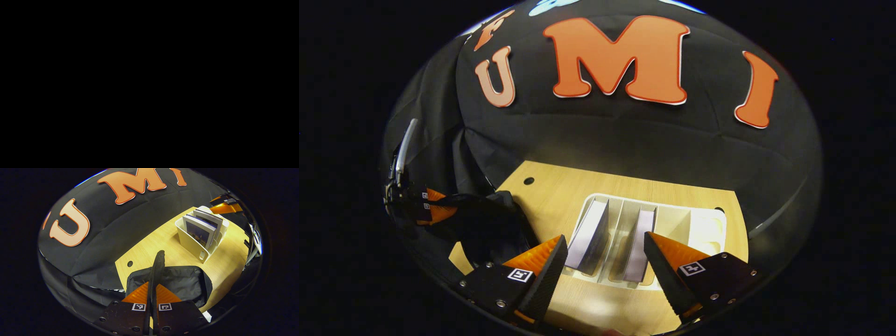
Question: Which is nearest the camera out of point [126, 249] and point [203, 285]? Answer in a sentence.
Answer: Point [203, 285] is in front.

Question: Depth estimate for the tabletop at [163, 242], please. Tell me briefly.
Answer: Looks like 55.0 cm.

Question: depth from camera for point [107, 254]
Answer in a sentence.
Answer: That's 54.7 cm.

